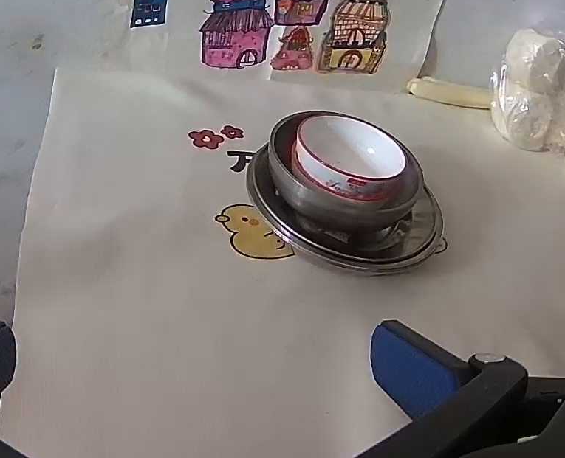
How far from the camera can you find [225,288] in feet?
1.225

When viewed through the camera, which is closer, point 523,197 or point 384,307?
point 384,307

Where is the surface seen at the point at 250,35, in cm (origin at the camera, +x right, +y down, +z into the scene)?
(-3.2, -21.2, 57.8)

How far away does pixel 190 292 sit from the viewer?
0.364 meters

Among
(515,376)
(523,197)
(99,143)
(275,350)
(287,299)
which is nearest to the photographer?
(515,376)

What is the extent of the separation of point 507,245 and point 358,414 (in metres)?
0.250

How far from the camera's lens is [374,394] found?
0.338 m

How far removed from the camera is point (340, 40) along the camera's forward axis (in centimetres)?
60.6

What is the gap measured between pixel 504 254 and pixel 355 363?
20.8 centimetres

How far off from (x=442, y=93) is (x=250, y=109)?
0.261 m

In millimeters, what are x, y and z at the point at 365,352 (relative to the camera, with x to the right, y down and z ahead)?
(57, 83, 361)

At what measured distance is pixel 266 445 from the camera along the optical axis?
298 millimetres

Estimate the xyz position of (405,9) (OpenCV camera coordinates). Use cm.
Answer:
(15.1, -25.2, 59.9)

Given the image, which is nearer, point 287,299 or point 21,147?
point 287,299

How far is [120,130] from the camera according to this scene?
18.90 inches

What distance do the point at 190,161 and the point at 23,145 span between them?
267 millimetres

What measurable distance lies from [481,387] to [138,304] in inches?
11.24

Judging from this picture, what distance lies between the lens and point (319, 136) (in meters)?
0.418

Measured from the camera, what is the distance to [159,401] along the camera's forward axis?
0.987ft

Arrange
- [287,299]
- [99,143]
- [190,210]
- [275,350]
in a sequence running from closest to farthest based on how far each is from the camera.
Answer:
[275,350]
[287,299]
[190,210]
[99,143]

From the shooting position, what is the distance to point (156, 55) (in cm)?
56.7

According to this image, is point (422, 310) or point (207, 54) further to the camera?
point (207, 54)

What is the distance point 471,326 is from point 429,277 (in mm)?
54
